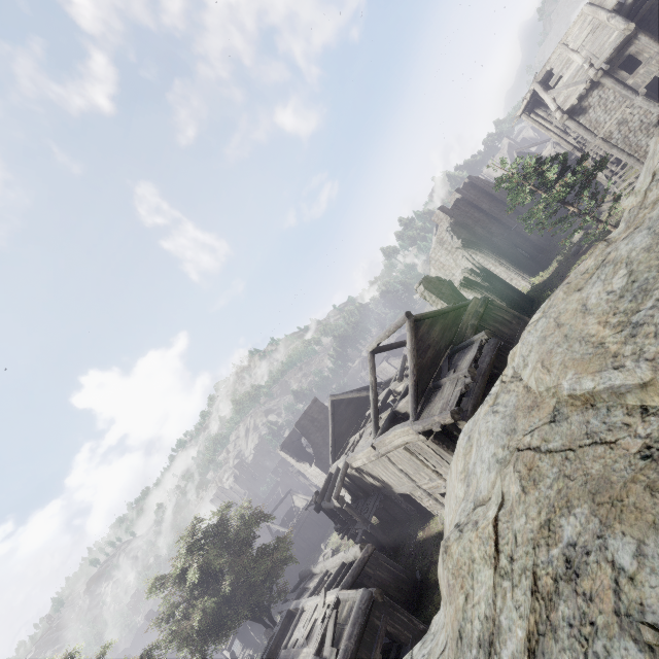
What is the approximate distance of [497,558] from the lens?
94.0 inches

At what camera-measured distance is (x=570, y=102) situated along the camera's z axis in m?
22.0

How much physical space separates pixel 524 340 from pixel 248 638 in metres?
46.0

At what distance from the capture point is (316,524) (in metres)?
40.2

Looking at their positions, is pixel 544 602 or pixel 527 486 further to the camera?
pixel 527 486

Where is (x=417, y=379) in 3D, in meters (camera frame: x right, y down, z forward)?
(4.00, 2.27, 14.97)

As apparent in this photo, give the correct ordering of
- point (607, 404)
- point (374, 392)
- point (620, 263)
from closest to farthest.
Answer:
point (607, 404), point (620, 263), point (374, 392)

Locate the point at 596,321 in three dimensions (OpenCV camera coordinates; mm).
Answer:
(2463, -71, 3037)

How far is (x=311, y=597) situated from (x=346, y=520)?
20.5ft

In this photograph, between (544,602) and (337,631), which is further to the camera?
(337,631)

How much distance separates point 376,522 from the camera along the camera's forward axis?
969 inches

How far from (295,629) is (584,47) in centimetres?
3850

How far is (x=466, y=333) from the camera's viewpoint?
1700 centimetres

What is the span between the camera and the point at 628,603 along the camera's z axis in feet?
5.16

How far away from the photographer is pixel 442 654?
2.45 m

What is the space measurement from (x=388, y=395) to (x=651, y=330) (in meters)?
23.0

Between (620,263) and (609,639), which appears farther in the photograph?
(620,263)

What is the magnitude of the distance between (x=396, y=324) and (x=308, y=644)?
14102 millimetres

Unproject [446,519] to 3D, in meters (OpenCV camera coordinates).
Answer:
(1.63, 2.64, 4.58)

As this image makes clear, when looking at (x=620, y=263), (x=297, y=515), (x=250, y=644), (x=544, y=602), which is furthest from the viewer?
(x=297, y=515)

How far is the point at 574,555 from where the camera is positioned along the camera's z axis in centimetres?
192

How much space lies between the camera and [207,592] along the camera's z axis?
849 inches

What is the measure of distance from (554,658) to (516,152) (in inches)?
2367
